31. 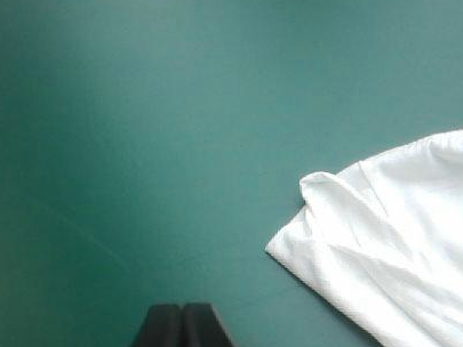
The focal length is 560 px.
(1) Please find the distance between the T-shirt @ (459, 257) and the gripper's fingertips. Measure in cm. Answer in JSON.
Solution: {"value_cm": 28.5}
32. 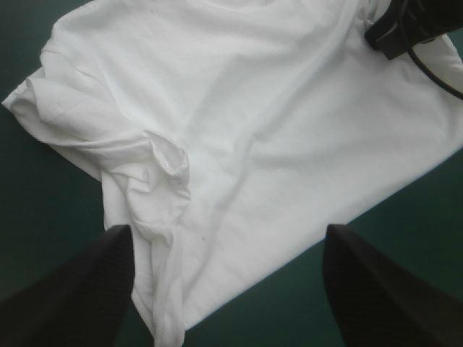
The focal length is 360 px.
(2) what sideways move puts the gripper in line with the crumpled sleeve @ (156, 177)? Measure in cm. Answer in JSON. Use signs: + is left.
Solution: {"left_cm": 6.3}
